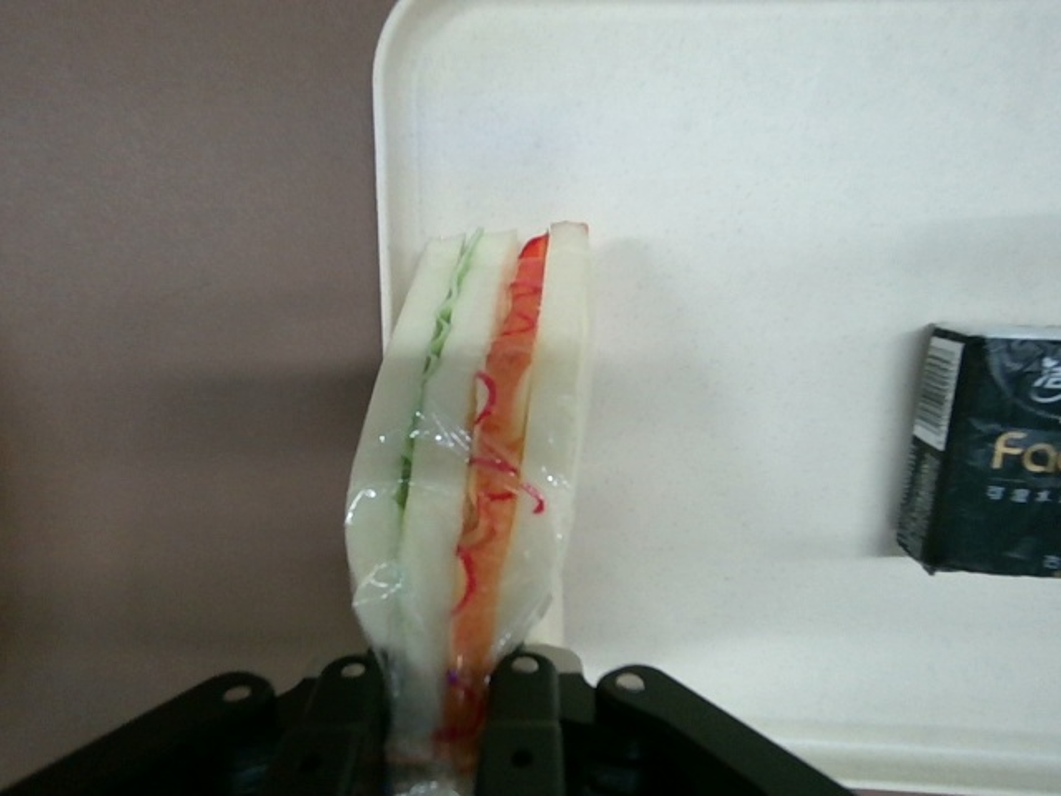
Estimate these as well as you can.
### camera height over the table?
The camera is 8.4 inches above the table.

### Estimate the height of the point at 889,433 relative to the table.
Measured up from the table, the point at 889,433 is at 0.0 inches.

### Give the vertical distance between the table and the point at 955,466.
Measured up from the table, the point at 955,466 is at 1.0 inches.

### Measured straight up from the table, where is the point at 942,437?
The point at 942,437 is 0.9 inches above the table.

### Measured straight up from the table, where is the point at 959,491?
The point at 959,491 is 1.1 inches above the table.

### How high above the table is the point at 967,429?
Relative to the table, the height of the point at 967,429 is 1.1 inches.

